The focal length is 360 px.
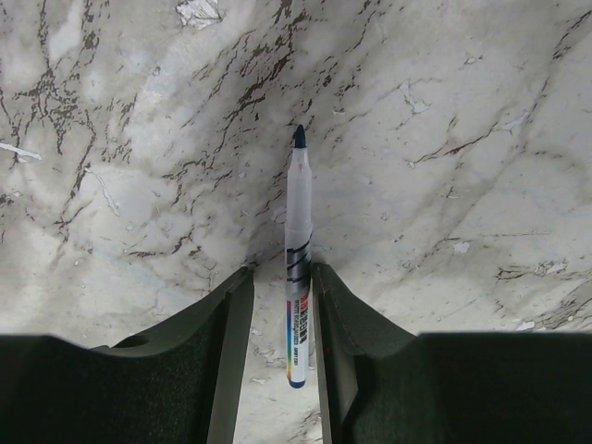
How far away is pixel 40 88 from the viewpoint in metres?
0.105

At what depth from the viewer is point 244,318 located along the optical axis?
122 mm

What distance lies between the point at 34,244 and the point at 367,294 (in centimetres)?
13.6

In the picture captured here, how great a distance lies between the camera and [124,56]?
10.1cm

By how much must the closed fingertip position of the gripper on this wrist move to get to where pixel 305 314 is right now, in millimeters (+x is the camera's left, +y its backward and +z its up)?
(-10, -8, -19)

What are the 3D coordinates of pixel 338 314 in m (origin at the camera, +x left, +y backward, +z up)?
(-0.010, -0.092, -0.022)

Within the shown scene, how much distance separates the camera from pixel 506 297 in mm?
162

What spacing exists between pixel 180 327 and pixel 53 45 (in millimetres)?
85

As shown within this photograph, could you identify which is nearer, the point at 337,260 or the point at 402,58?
the point at 402,58

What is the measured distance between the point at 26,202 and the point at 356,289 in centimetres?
13.0

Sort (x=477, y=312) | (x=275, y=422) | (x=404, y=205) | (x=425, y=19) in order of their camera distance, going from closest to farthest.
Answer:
(x=425, y=19)
(x=404, y=205)
(x=477, y=312)
(x=275, y=422)

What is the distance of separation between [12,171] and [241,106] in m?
0.082

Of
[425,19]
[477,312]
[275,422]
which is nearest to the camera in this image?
[425,19]

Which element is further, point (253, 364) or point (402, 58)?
point (253, 364)

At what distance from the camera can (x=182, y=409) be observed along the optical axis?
0.197 ft

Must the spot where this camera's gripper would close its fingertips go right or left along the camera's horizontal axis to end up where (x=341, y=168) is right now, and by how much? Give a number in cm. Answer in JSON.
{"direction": "right", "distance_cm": 2.2}

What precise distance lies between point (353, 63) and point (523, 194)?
0.079 m

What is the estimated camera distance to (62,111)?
0.109 metres

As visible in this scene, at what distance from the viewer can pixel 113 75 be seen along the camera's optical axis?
10.3 centimetres

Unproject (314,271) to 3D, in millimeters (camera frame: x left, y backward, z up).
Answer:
(-5, -137, -17)

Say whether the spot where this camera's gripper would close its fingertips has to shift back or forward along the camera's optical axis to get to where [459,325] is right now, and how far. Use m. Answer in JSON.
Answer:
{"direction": "forward", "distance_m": 0.024}

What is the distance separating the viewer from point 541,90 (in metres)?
0.109

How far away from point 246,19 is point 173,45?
0.071ft

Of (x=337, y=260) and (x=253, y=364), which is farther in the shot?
(x=253, y=364)

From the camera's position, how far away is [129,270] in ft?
0.484

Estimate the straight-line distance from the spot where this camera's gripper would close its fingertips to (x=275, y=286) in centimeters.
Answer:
0.9

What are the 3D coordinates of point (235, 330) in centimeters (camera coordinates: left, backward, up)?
(1.8, -10.2, -2.9)
